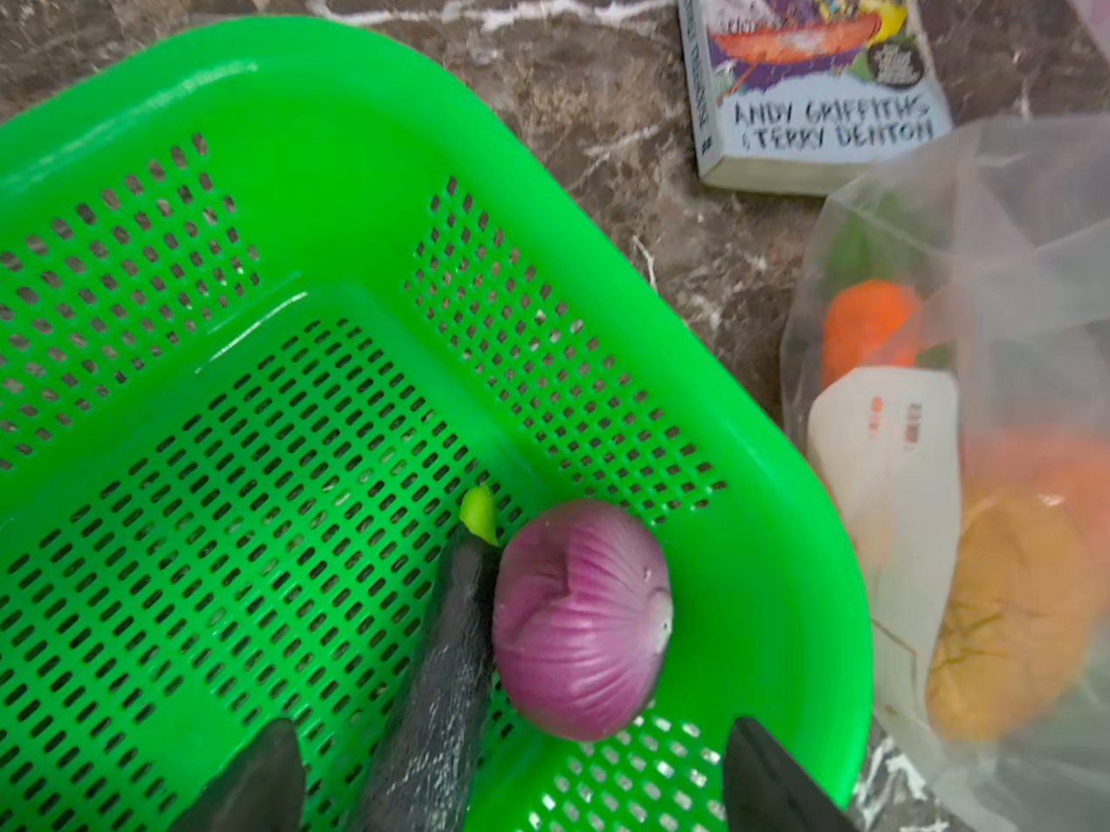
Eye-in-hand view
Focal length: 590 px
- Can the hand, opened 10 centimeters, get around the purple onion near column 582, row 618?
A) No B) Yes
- B) Yes
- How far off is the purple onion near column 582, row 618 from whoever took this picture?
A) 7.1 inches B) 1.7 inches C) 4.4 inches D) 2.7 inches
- A) 7.1 inches
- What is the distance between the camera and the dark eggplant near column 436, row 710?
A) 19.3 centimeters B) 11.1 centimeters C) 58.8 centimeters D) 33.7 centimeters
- A) 19.3 centimeters
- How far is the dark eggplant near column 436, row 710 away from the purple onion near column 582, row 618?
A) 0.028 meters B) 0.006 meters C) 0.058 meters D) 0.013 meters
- C) 0.058 meters
